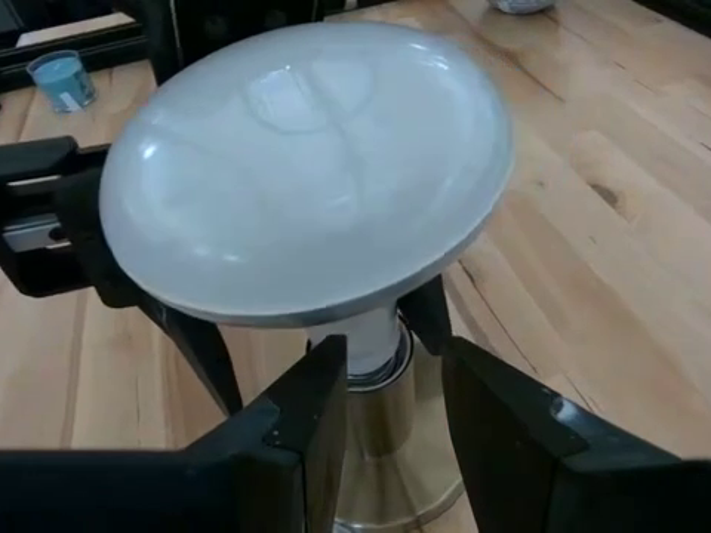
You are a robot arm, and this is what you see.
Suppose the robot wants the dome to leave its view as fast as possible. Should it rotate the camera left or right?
right
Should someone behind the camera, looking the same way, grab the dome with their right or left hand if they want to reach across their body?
right
